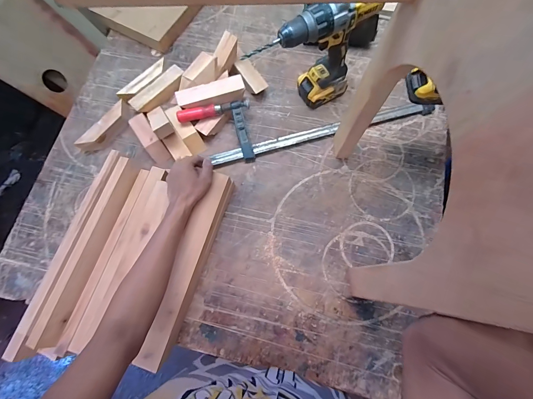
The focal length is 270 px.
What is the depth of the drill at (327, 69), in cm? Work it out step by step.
Edges: (382, 2), (307, 106)
Physical size: about 28.2 cm
Size in the image = sqrt((382 - 307)^2 + (106 - 2)^2) = 128 px
Depth = focal length * physical size / size in the image = 270 * 28.2 / 128 = 59.5 cm
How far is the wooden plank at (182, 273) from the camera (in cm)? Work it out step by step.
Edges: (224, 174), (147, 370)
Physical size: about 44.7 cm
Size in the image = sqrt((224 - 147)^2 + (370 - 174)^2) = 211 px
Depth = focal length * physical size / size in the image = 270 * 44.7 / 211 = 57.2 cm
